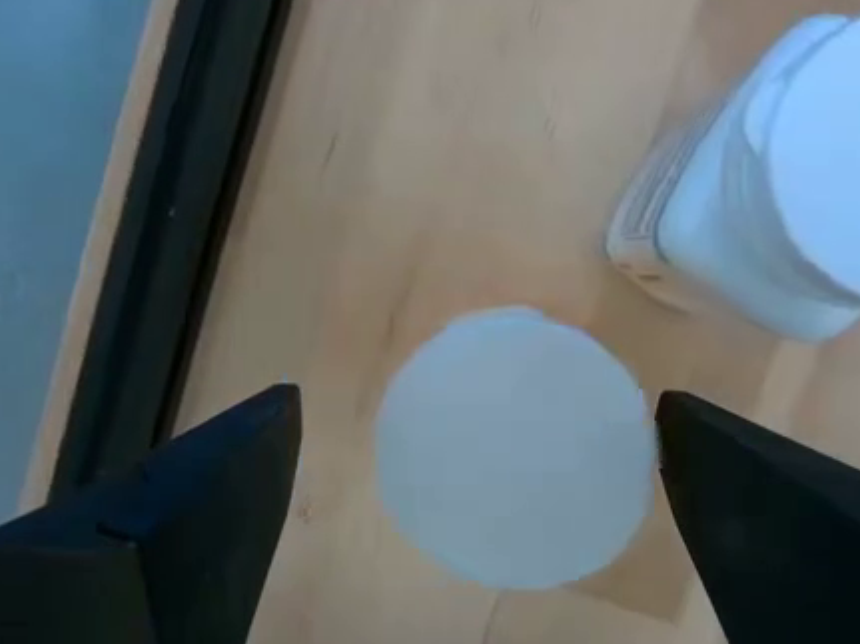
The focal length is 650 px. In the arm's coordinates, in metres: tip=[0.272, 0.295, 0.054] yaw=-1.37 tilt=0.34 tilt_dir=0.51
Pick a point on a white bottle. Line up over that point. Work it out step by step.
White bottle: at (843, 200)
Going straight down, the gripper lands at: (480, 419)
Offset right in the image ≈ 0.046 m
Offset up in the image ≈ 0.032 m
Image right, in the arm's axes = (cos(yaw), sin(yaw)) = (cos(-1.37), sin(-1.37)) = (0.199, -0.980)
Image up, in the arm's axes = (-sin(yaw), cos(yaw)) = (0.980, 0.199)
Move = offset right × image right + offset up × image up = 0.046 × (0.199, -0.980) + 0.032 × (0.980, 0.199) = (0.041, -0.039) m
Target = tip + move = (0.272, 0.295) + (0.041, -0.039) = (0.313, 0.256) m
Length of the move = √(0.041² + (-0.039)²) = 0.057 m
Lined up to begin with (within 0.02 m)? 0.057 ≥ 0.02, so no
